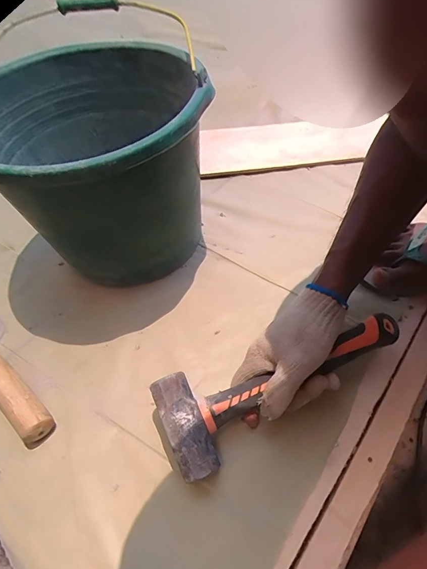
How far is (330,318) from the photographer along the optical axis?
35.7cm

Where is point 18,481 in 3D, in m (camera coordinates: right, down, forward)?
(-0.197, 0.203, 0.373)

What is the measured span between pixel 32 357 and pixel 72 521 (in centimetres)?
19.8

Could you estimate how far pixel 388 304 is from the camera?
465 mm

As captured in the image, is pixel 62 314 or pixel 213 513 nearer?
pixel 213 513

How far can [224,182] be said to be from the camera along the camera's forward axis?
0.659 meters

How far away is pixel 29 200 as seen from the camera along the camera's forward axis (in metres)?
0.354

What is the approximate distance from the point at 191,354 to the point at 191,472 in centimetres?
14.5

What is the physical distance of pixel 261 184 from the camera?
656 millimetres

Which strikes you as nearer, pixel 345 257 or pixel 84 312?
pixel 345 257

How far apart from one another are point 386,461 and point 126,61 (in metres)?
0.614

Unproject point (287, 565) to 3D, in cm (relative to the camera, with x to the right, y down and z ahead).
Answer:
(6.9, 25.4, 30.3)

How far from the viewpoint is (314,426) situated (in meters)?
0.373

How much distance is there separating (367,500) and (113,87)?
2.033ft

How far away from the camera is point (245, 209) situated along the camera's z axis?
623mm

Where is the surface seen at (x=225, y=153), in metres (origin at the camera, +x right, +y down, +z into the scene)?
(0.028, -0.250, 0.685)

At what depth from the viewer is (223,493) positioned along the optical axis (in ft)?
1.128

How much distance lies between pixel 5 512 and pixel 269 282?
396 mm

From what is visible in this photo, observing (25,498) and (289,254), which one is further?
(289,254)

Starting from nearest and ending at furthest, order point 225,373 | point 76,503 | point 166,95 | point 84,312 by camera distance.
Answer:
point 76,503, point 225,373, point 84,312, point 166,95

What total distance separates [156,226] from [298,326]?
0.692 ft

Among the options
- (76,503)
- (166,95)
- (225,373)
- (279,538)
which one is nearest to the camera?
(279,538)

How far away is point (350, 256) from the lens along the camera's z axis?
1.233 feet
